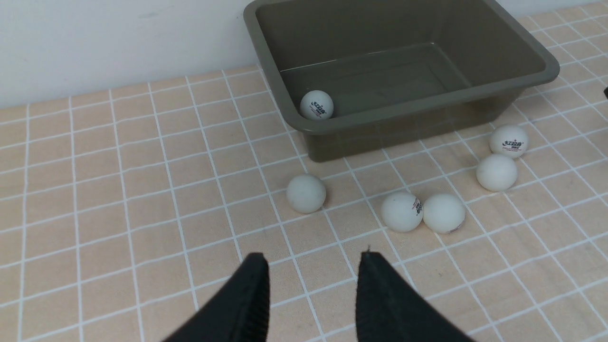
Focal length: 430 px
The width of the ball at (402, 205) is 38 mm.
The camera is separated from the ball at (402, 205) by 407 mm.
